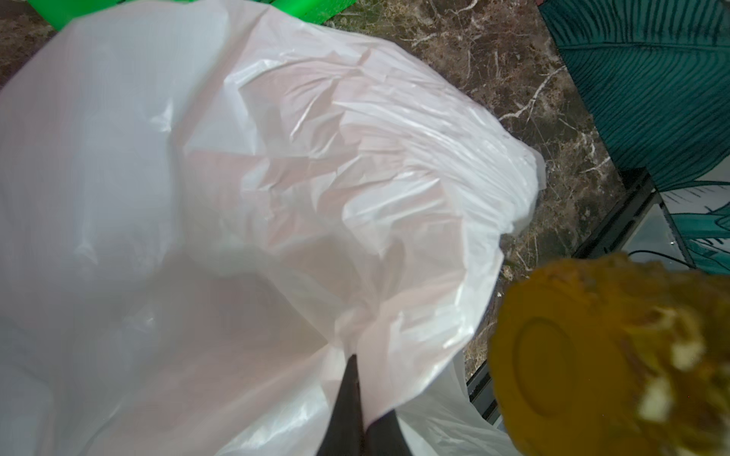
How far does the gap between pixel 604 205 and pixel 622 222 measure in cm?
4.7

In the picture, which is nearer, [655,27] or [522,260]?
[522,260]

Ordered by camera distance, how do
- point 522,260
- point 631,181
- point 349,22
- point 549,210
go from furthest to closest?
1. point 631,181
2. point 549,210
3. point 522,260
4. point 349,22

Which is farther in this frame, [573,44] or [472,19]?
[573,44]

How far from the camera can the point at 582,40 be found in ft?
1.517

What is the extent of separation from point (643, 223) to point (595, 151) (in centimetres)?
15.7

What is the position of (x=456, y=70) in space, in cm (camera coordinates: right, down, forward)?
(13.5, -19.6, 35.4)

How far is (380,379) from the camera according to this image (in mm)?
80

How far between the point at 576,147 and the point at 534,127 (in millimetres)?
97

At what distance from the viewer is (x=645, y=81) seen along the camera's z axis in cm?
42.5

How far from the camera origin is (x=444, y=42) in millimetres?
353

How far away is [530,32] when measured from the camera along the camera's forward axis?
416 millimetres

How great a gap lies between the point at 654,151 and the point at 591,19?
0.248 m

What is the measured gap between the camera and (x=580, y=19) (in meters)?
0.451

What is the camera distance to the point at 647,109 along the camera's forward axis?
44.0cm

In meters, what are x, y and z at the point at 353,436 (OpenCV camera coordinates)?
(-0.001, 0.048, 0.061)

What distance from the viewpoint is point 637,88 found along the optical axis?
43.6 centimetres
